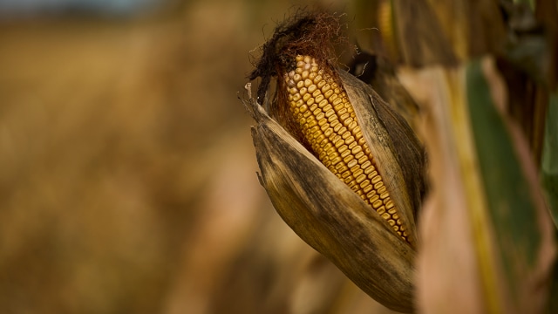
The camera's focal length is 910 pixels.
Work out how far the husk near (344, 207) is from the camera's viewpoint. Write numbers in words. six hundred twenty-six millimetres
The dried husk leaf near (391, 149) and the husk near (344, 207): distance? Write numbers in words. fifty-eight millimetres
Let me know how far beyond the surface at (469, 222) the surface at (345, 83) sits along the viewing direction. Write numbers in words. one hundred millimetres
Distance of the dried husk leaf near (391, 149) from the lens? Write numbers in words. six hundred forty-nine millimetres
